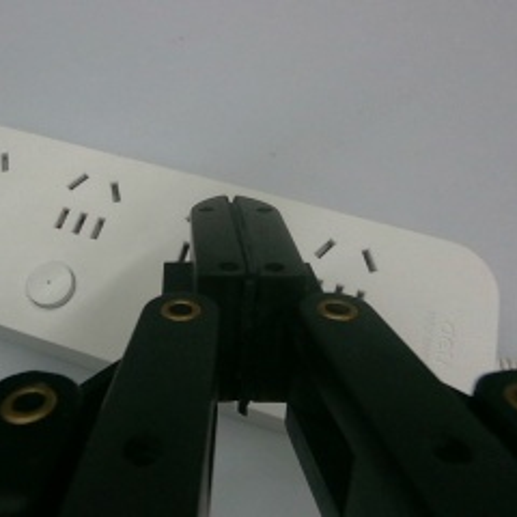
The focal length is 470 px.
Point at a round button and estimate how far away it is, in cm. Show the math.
Position in the image: (50, 281)
Endpoints: (26, 284), (74, 284)
Span in the image = 74 - 26 = 48 px
Physical span ≈ 1.5 cm
Depth = focal length × physical span / span in the image = 470 × 1.5 / 48 = 14.7 cm
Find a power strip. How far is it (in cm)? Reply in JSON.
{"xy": [22, 229], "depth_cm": 15.3}
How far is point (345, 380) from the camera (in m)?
0.062
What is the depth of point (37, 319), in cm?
14.1
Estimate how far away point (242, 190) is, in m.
0.157
